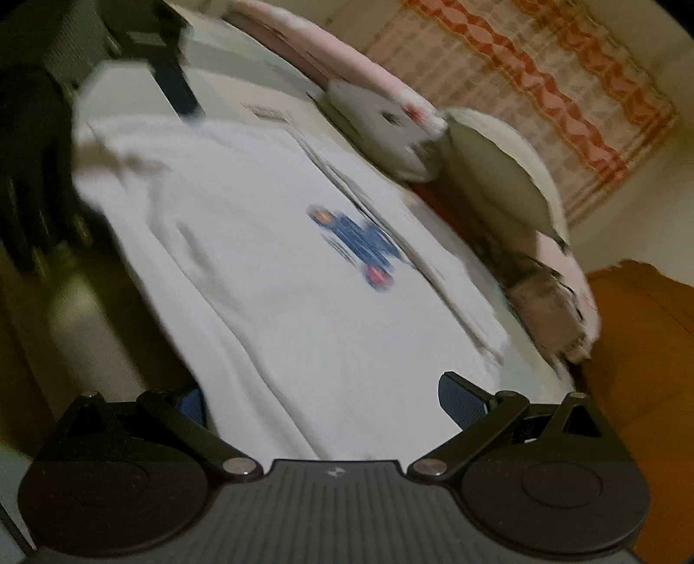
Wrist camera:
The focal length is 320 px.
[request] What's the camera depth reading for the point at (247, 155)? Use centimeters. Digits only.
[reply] 29.3
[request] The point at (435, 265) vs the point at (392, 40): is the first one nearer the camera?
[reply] yes
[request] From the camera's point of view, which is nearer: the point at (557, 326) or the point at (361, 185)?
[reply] point at (361, 185)
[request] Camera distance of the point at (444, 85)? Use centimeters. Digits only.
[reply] 203.0
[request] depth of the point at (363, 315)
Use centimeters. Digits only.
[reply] 24.7
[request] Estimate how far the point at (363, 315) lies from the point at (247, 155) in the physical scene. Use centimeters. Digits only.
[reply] 19.6
